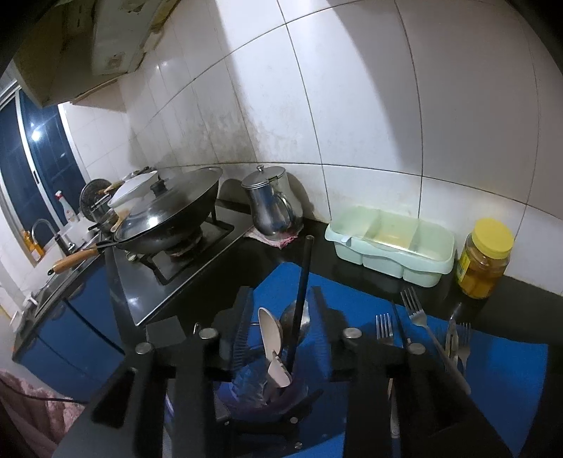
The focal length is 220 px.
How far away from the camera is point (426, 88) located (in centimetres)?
19.9

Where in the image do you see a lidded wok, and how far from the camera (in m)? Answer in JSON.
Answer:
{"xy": [169, 215], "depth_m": 0.391}

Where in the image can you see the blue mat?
(510, 369)

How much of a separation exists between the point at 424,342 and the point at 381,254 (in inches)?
6.10

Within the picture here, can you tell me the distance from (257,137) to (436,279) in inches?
19.20

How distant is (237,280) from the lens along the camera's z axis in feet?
1.433

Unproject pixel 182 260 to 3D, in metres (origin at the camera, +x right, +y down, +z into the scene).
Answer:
(-0.268, 0.066, 0.532)

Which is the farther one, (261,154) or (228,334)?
(261,154)

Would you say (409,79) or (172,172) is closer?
(409,79)

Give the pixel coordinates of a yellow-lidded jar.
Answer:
(485, 257)

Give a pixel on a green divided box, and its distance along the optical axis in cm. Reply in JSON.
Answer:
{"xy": [391, 246], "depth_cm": 30.9}

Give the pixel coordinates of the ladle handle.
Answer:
[304, 275]

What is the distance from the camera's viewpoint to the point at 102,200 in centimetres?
101.8

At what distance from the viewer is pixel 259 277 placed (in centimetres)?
42.9

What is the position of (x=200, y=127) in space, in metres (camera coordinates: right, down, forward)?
(-0.274, -0.363, 0.618)

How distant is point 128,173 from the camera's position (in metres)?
1.265

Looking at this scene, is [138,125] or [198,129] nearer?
[198,129]

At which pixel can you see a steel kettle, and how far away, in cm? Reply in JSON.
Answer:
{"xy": [271, 208], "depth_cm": 45.2}

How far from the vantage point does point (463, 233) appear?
0.916 feet

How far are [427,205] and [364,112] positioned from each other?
190 mm

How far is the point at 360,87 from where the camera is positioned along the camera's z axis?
0.266 meters

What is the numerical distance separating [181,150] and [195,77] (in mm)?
386

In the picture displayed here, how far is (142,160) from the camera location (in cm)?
131.4
